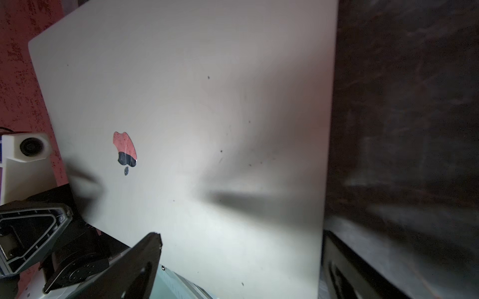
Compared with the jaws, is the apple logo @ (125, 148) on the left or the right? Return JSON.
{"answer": "left"}
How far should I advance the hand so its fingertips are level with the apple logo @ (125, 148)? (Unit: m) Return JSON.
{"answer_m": 0.064}
